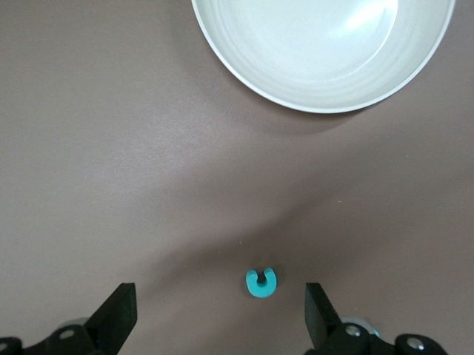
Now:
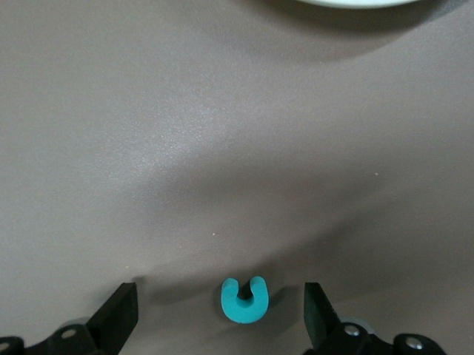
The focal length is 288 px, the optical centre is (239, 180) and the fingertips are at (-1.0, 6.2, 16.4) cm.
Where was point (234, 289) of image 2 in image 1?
[255, 276]
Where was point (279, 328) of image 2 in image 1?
[283, 300]
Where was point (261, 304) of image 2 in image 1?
[271, 285]
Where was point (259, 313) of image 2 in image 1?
[271, 290]
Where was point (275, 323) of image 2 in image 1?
[282, 296]
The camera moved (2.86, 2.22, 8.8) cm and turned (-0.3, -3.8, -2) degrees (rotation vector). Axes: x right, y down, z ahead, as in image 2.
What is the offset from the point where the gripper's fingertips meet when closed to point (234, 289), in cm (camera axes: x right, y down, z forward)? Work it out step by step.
Match in image 1: (255, 276)
Lens distortion: small
Corrected for the turn = (255, 276) rotated by (0.3, 3.8, 2) degrees = (271, 276)
Shift in x = 271 - 234 = 37 px
Pixels from centre = 271 - 239 = 32 px
Depth = (focal length * move right - pixels from centre * move ahead) / shift = (288 * 2.86 - 32 * 8.8) / 37 = (823.68 - 281.6) / 37 = 542.08 / 37 = 14.7 cm
Right of the camera = (x - centre x) * depth / focal length = (234 - 239) * 14.7 / 288 = -0.3 cm
Down from the camera = (y - centre y) * depth / focal length = (289 - 180) * 14.7 / 288 = 5.6 cm
Offset = (right, down, depth) - fingertips = (-0.3, 5.6, 14.7) - (-1.0, 6.2, 16.4) = (0.7, -0.6, -1.7) cm
Between the fingers? yes
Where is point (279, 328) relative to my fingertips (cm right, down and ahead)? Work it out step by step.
Match in image 1: (283, 300)
Lens distortion: small
Corrected for the turn = (283, 300) rotated by (0.3, 3.8, 2) degrees = (298, 301)
Shift in y = 301 - 328 = -27 px
Pixels from centre = 301 - 180 = 121 px
Depth = (focal length * move down - pixels from centre * move ahead) / shift = (288 * 2.22 - 121 * 8.8) / (-27) = (639.36 - 1064.8) / (-27) = -425.44 / (-27) = 15.8 cm
Right of the camera = (x - centre x) * depth / focal length = (279 - 239) * 15.8 / 288 = 2.2 cm
Down from the camera = (y - centre y) * depth / focal length = (328 - 180) * 15.8 / 288 = 8.1 cm
Offset = (right, down, depth) - fingertips = (2.2, 8.1, 15.8) - (-1.0, 6.2, 16.4) = (3.2, 1.9, -0.6) cm
Between the fingers? no
